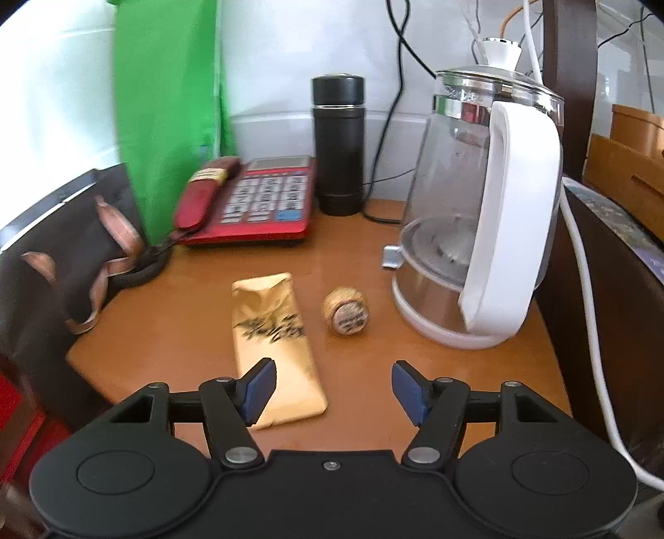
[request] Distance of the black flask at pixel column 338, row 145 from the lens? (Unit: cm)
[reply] Somewhere near 38.3cm.
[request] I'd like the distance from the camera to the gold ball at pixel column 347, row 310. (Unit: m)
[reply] It's about 0.222m away.
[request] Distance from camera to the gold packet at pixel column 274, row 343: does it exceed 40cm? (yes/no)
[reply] no
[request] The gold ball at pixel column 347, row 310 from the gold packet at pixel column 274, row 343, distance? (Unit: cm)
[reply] Around 6.0cm, point to point.
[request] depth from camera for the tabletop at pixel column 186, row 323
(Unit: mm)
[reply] Roughly 268mm from the viewpoint.
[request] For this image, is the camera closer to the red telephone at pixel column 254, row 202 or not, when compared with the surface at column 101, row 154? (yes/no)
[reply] yes
